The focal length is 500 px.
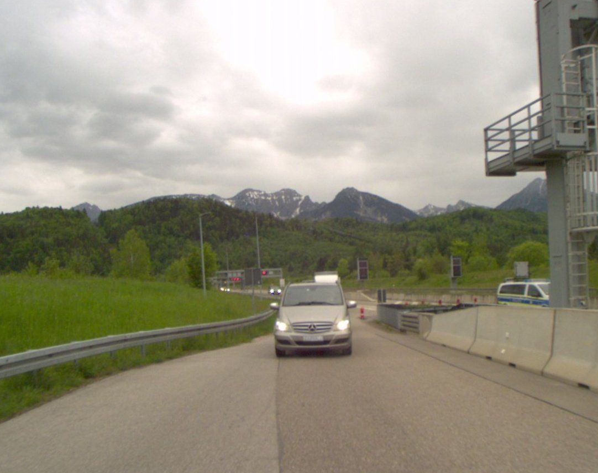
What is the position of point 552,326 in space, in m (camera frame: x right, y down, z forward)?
(4.40, 1.57, 8.49)

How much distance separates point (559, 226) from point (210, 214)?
25.0 meters

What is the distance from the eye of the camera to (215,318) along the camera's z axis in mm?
22506

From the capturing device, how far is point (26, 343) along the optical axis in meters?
11.6

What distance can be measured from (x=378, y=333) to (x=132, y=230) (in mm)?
55764

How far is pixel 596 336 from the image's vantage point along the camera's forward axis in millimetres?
7218

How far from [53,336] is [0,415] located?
269 inches

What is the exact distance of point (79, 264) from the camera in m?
44.7

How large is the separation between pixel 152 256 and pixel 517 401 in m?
66.5

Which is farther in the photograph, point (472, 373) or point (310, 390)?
point (472, 373)

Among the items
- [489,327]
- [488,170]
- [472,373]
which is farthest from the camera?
[488,170]

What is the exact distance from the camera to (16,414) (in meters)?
6.97

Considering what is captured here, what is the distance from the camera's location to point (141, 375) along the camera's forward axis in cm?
1030

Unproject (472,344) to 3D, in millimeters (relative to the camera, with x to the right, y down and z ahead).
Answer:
(4240, 2655, 11933)

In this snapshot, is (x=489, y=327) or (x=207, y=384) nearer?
(x=207, y=384)

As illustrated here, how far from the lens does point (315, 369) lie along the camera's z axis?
414 inches

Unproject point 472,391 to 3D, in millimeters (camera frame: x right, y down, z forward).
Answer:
(2833, 2533, 7887)

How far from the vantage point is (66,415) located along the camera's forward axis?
6.98 m

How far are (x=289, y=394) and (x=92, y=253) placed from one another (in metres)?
41.7

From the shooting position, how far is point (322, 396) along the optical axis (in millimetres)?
7717

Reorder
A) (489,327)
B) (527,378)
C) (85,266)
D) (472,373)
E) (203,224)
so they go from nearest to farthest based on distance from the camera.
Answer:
(527,378), (472,373), (489,327), (203,224), (85,266)

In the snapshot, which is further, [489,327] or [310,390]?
[489,327]

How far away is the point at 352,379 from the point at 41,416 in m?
5.21
